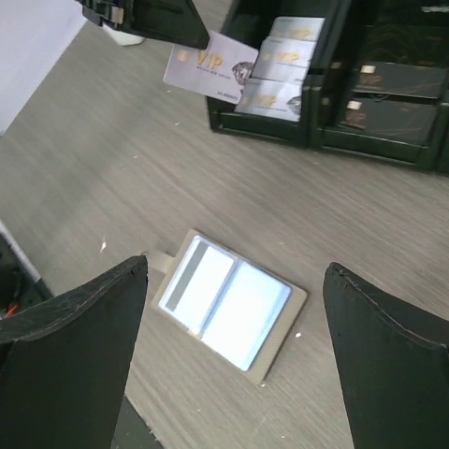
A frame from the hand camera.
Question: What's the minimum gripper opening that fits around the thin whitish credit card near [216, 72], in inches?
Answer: 2.9

